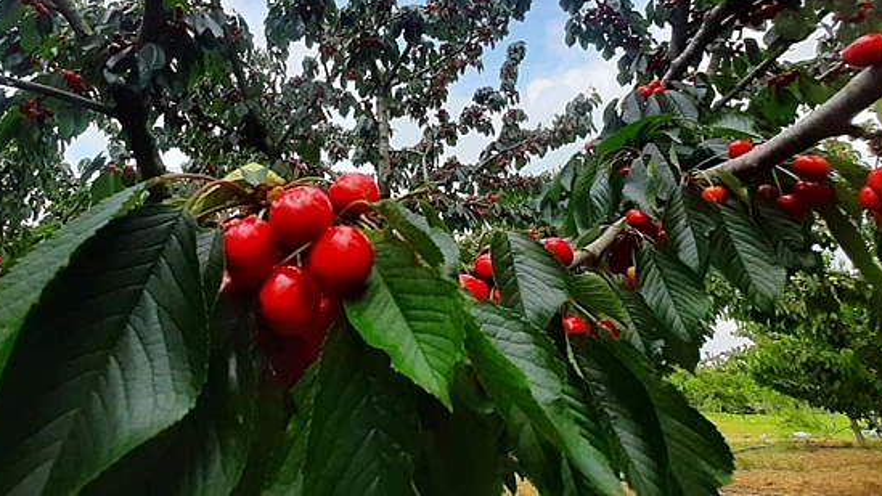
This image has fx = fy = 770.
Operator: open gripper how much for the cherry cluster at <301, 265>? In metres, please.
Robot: 0.05
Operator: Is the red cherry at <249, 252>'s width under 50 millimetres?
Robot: Yes
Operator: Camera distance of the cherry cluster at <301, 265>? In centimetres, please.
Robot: 26
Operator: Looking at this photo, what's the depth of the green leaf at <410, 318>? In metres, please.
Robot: 0.23
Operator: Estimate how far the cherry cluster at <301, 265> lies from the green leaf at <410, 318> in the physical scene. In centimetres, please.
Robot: 4
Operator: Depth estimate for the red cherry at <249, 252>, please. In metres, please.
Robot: 0.25
